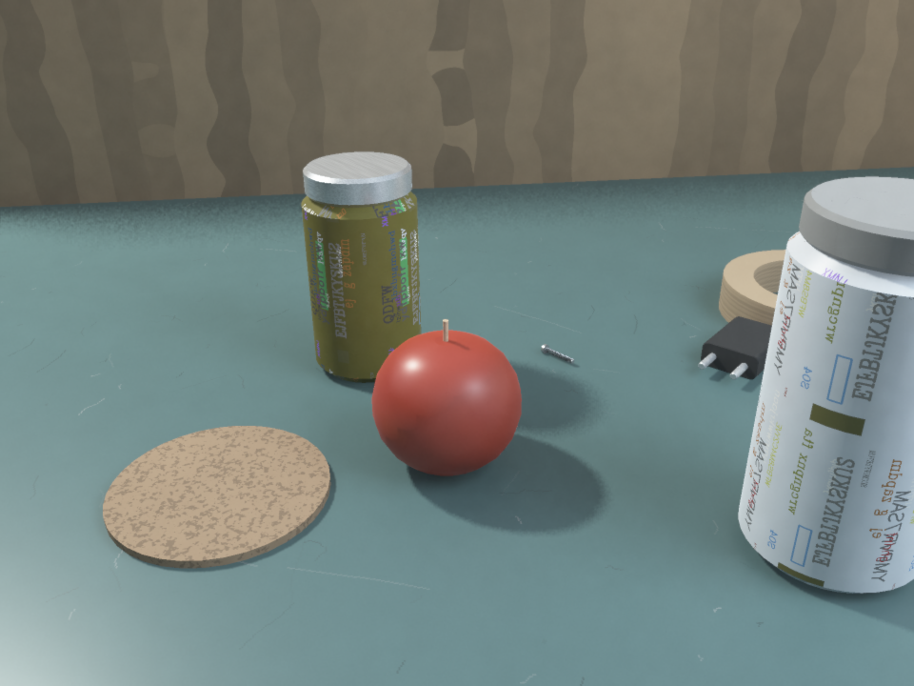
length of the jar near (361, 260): 13 centimetres
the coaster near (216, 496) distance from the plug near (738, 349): 30 centimetres
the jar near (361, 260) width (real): 6 centimetres
